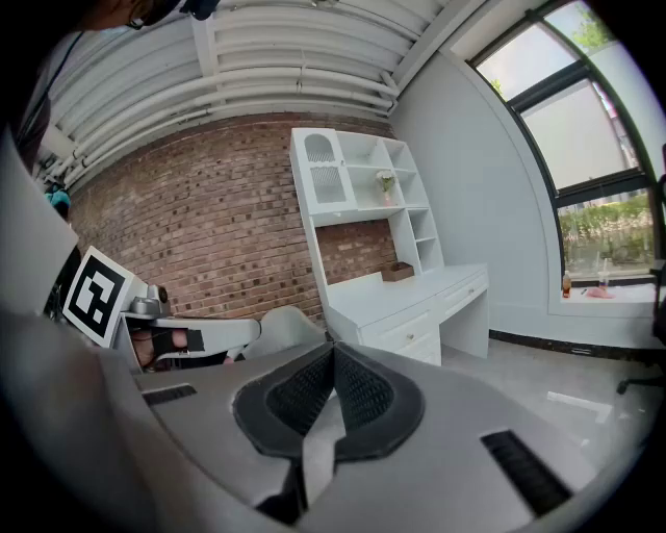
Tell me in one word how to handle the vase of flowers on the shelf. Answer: Gently
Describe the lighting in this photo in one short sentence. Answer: The room is well lit by daylight, and the corners of the image fade to black.
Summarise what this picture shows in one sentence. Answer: A wide-angle view over a dark-tipped gripper shows a room with a white desk and shelving unit against a brick wall, a large window on the right, and another device with a black-and-white square marker on the left.
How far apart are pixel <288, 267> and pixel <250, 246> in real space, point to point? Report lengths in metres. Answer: 0.309
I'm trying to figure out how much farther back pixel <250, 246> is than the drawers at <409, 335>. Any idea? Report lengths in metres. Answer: 0.467
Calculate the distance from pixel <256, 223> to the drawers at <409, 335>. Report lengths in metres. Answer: 1.134
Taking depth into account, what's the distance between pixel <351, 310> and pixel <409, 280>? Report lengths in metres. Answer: 0.554
